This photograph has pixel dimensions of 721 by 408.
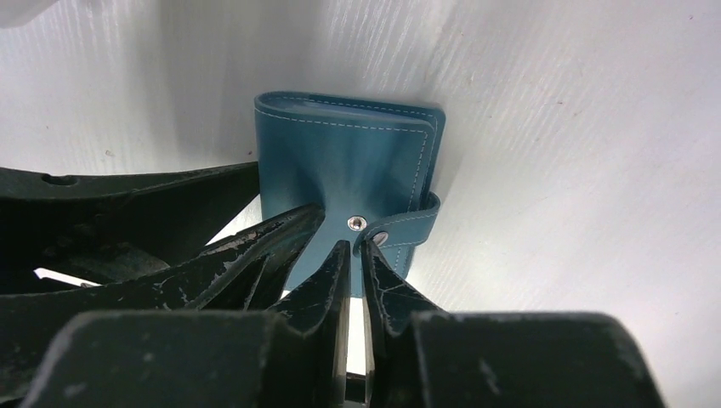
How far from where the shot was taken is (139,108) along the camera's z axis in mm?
161

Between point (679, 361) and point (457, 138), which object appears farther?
point (679, 361)

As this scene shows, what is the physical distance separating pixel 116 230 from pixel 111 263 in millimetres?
14

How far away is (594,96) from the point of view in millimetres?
149

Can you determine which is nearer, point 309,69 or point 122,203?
point 122,203

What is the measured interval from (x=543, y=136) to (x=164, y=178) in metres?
0.157

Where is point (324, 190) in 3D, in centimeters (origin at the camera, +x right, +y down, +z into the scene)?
(-1.5, -0.6, 15.8)

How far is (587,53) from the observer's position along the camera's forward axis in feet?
0.457

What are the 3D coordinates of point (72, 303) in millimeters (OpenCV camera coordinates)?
(-61, 21, 78)

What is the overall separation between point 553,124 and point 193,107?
15.6 centimetres

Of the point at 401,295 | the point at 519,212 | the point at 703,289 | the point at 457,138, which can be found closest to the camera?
the point at 401,295

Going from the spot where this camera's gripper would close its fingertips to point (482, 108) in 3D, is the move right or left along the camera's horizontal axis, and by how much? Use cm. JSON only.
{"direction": "right", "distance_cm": 5.4}

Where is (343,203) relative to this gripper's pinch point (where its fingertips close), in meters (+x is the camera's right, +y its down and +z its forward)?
(-0.005, -0.018, 0.012)

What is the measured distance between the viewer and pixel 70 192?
0.111 meters

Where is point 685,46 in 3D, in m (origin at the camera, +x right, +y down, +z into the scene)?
(0.122, -0.059, 0.136)

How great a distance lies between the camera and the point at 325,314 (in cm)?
7.4

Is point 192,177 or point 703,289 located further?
point 703,289

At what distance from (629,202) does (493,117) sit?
0.086 m

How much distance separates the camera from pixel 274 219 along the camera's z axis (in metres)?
0.139

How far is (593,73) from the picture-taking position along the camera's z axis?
5.64 inches

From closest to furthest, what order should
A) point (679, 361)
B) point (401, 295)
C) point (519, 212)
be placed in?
point (401, 295) < point (519, 212) < point (679, 361)

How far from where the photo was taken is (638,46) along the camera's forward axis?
137 mm

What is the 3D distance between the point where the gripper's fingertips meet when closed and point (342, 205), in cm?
2.2

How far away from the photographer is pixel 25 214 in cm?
10.0

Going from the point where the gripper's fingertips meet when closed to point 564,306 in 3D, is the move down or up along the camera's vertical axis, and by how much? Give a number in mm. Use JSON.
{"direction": "down", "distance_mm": 46}

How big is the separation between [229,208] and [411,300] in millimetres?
106

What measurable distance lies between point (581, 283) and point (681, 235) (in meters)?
0.054
